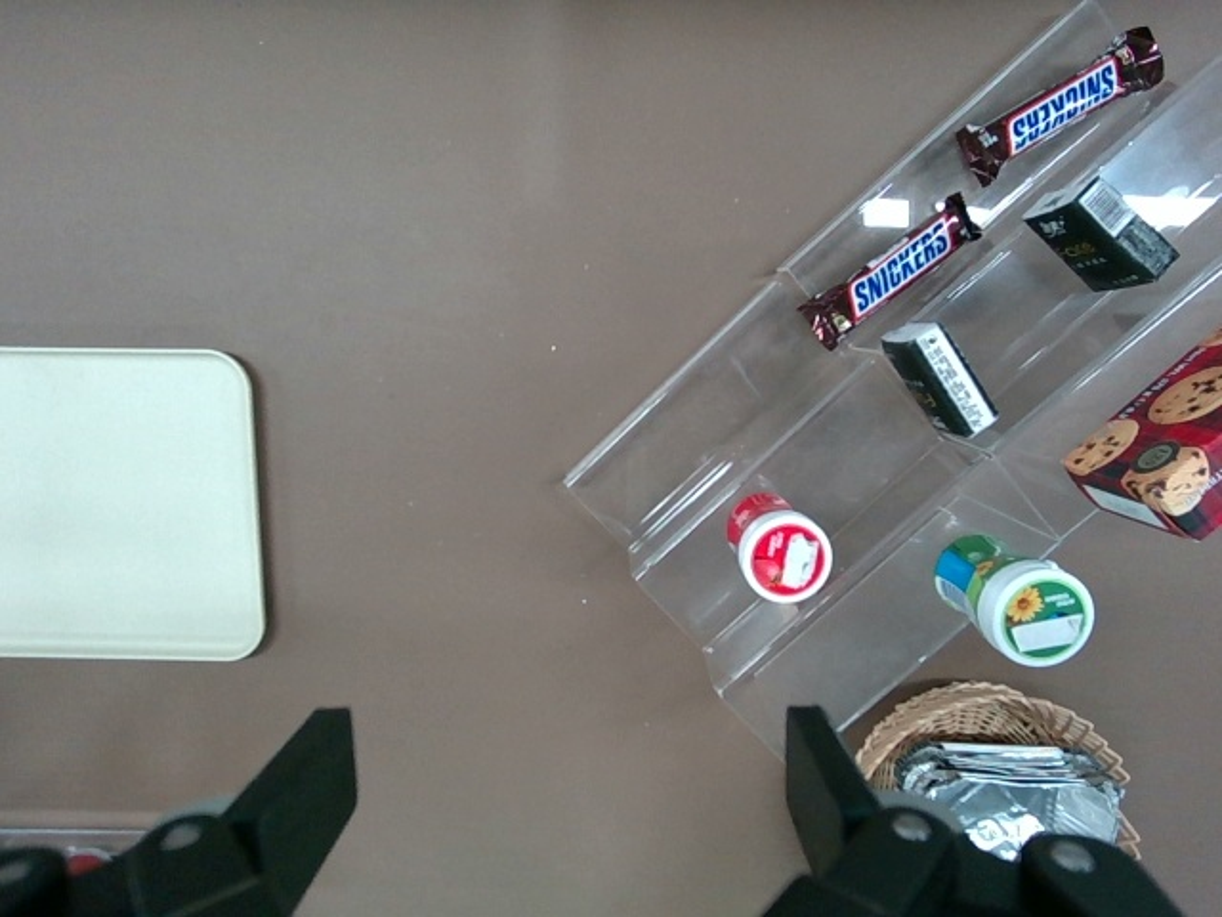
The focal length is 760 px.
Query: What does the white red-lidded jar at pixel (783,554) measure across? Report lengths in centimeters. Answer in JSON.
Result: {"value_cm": 4.5}
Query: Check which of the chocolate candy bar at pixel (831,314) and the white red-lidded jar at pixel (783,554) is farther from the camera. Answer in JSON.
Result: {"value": "chocolate candy bar"}
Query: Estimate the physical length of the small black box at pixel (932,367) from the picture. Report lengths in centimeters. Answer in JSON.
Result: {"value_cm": 7.8}
